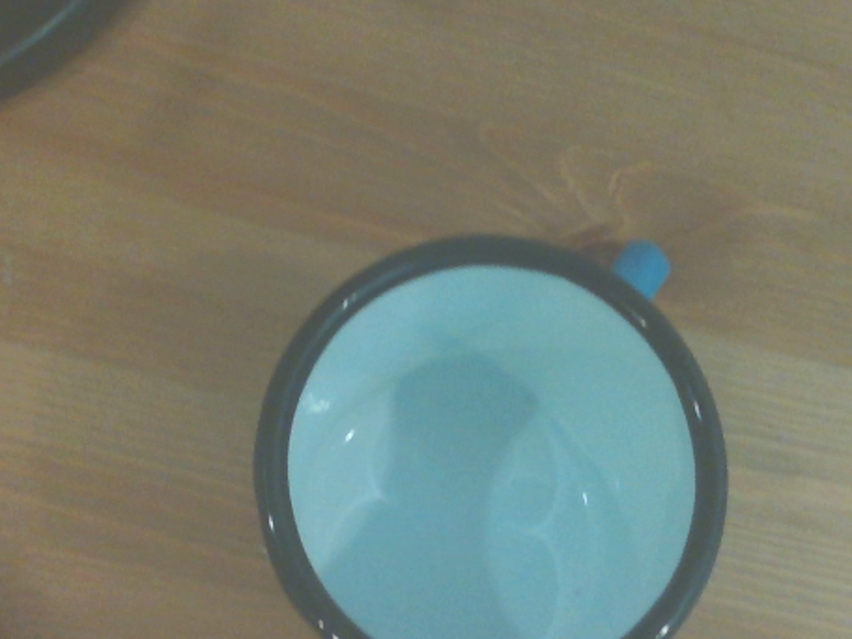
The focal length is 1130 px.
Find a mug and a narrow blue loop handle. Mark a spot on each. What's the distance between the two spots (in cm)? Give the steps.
Mug: at (494, 471), depth ≈ 29.4 cm
Narrow blue loop handle: at (643, 262), depth ≈ 29.9 cm
Difference in the image plane ≈ 6.8 cm
Depth difference = 29.9 - 29.4 = 0.5 cm
Distance = √(difference in the image plane² + depth difference²) = √(6.8² + 0.5²) = 6.8 cm
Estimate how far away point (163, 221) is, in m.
0.304
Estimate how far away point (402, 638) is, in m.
0.280
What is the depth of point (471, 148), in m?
0.320
